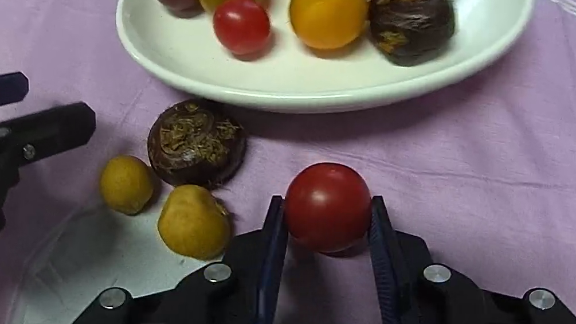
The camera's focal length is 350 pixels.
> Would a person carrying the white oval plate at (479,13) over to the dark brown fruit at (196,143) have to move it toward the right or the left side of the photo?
Left.
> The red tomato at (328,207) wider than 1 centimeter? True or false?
True.
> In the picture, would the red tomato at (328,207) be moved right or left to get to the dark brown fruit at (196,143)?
Left.
